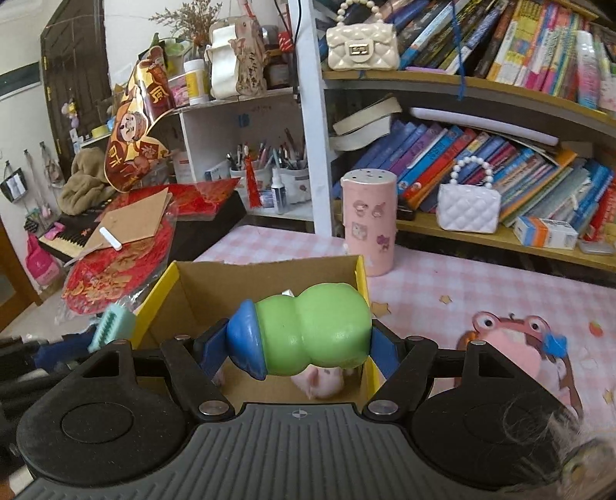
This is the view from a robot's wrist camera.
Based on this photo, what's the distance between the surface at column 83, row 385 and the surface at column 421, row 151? 58.0 centimeters.
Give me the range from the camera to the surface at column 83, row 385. 5.3 centimeters.
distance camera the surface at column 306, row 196 73.0 centimeters.
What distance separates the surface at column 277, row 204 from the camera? 69.1 centimeters.
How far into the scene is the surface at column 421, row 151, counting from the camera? 49.5 centimeters.
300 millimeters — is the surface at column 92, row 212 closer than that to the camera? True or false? False.
